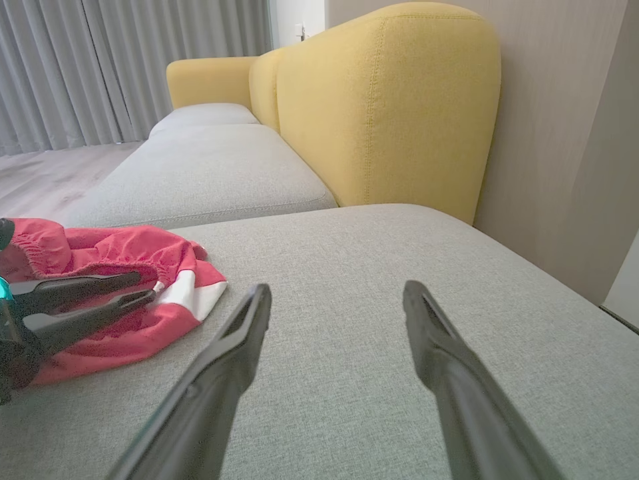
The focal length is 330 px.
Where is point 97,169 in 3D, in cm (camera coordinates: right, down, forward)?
(-156.5, -49.2, 239.2)

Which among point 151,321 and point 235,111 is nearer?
point 151,321

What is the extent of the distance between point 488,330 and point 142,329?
277mm

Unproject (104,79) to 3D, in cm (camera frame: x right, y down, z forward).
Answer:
(-195.7, -145.4, 312.0)

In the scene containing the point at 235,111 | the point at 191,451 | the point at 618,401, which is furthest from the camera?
the point at 235,111

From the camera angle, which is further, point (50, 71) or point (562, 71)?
point (50, 71)

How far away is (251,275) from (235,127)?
1178 mm

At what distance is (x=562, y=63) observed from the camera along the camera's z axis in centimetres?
55.9

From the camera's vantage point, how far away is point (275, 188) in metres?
0.72

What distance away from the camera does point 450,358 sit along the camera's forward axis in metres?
0.07

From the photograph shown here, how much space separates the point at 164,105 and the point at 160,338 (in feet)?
11.97

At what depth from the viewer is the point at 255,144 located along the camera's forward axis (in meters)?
1.07

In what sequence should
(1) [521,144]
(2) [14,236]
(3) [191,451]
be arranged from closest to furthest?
1. (3) [191,451]
2. (2) [14,236]
3. (1) [521,144]

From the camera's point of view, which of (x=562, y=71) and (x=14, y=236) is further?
(x=562, y=71)

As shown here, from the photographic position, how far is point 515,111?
2.178 ft

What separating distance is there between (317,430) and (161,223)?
0.55m

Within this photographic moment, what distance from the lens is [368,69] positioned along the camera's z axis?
2.014 ft

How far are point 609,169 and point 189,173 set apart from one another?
845 millimetres

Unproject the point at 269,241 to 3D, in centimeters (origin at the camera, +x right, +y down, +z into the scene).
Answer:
(-6.3, 0.3, 41.8)

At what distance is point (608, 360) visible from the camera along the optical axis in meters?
0.24

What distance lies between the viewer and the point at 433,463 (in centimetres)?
17.8

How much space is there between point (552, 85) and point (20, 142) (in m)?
4.10

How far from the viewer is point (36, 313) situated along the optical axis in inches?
9.06
